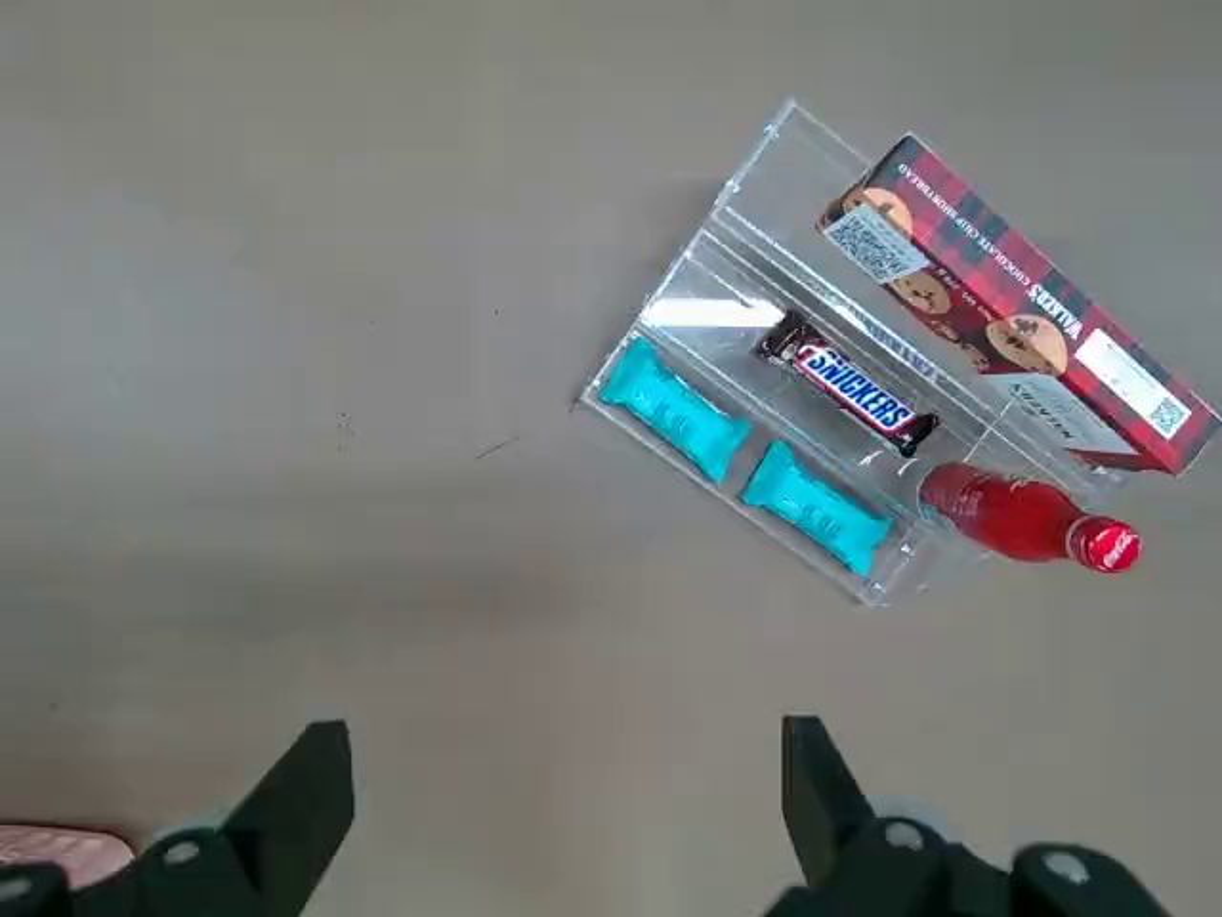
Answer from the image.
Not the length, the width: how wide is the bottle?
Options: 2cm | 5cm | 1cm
5cm
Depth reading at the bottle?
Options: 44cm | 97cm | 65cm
44cm
